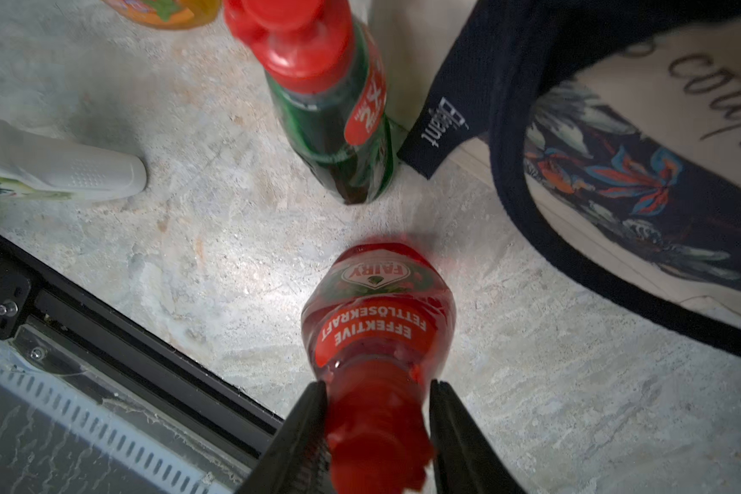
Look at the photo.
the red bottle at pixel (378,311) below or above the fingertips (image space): above
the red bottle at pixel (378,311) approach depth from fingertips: 2.8cm
